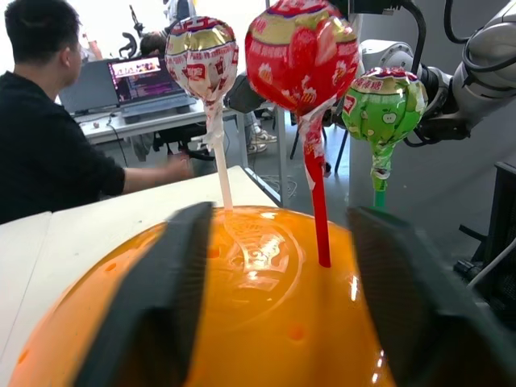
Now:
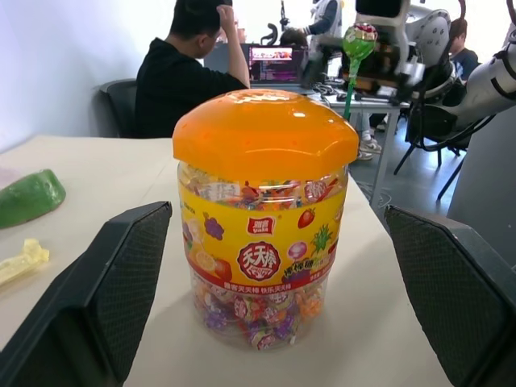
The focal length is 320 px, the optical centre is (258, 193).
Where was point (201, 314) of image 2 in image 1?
out of view
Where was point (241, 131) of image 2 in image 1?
out of view
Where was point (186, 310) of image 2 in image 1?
out of view
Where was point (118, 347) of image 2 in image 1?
on the gripper
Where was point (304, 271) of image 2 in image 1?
out of view
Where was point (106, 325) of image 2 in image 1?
on the gripper
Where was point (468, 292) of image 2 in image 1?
on the gripper
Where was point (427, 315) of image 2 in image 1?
on the gripper
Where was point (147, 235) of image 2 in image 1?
on the gripper
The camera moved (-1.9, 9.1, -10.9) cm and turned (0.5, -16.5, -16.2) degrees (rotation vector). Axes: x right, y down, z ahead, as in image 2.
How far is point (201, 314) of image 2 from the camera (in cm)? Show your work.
Same point in image 1: out of view, so can't triangulate
Depth ~ 27.1 cm
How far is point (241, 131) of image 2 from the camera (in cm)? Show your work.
Same point in image 1: out of view, so can't triangulate
Depth ~ 19.1 cm
